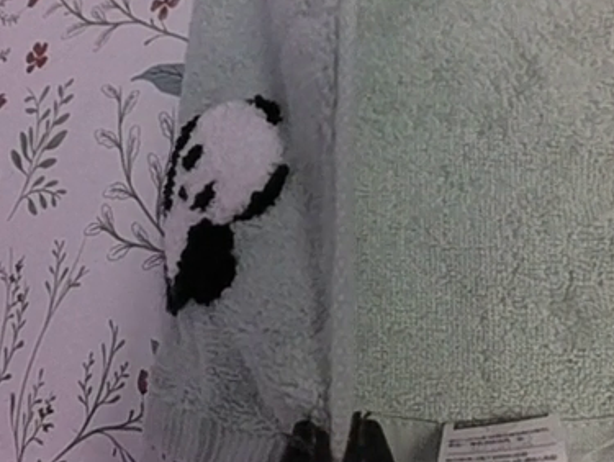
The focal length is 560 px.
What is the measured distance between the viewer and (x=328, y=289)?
16.1 cm

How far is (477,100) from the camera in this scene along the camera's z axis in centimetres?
15.0

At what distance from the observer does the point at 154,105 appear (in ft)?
0.662

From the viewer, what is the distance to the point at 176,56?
20.1 centimetres

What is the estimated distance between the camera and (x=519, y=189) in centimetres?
14.3

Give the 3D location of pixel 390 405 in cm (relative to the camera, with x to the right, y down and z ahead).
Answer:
(2.3, 4.9, 15.0)

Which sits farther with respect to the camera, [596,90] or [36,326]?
[36,326]

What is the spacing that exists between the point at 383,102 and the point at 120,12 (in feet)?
0.429

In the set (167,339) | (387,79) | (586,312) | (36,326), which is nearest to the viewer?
(586,312)

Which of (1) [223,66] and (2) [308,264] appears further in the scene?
(1) [223,66]

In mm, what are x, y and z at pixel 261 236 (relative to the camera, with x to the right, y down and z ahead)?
(-14, 2, 171)

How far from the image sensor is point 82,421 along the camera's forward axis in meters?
0.198

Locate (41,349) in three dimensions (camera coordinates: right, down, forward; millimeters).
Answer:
(-109, 51, 211)

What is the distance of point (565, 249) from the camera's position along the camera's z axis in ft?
0.449

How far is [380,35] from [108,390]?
157 millimetres

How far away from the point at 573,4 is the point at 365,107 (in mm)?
71

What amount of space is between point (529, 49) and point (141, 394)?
0.170 metres

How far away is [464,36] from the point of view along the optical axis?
153 millimetres

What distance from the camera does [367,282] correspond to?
0.157m

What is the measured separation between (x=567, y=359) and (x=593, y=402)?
0.046ft

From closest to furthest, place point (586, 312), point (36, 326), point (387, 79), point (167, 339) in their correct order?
1. point (586, 312)
2. point (387, 79)
3. point (167, 339)
4. point (36, 326)

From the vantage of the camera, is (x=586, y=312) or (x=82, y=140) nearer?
(x=586, y=312)

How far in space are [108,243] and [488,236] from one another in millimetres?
136
